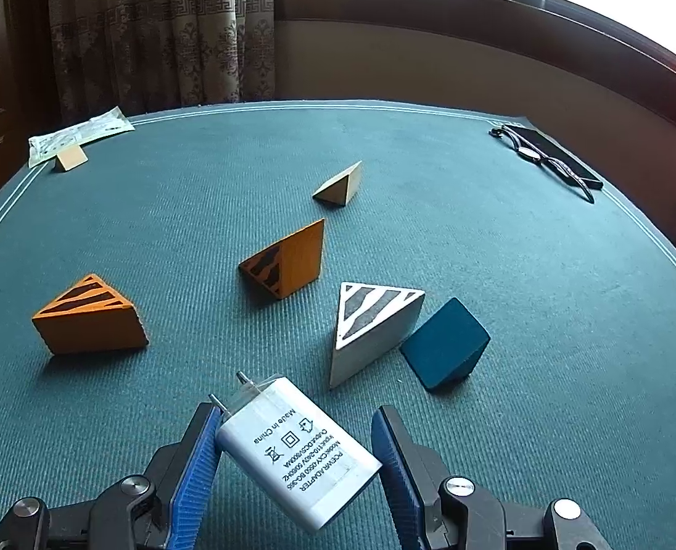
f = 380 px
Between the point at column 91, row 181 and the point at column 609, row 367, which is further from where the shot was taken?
the point at column 91, row 181
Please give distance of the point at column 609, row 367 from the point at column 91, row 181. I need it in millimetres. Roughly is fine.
448 millimetres
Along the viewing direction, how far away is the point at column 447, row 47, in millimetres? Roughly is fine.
668 millimetres
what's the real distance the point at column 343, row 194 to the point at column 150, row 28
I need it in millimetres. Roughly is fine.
813 millimetres
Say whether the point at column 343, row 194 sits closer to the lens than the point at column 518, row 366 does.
no
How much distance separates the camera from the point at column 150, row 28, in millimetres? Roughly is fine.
694 millimetres
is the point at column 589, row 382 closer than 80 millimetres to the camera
no
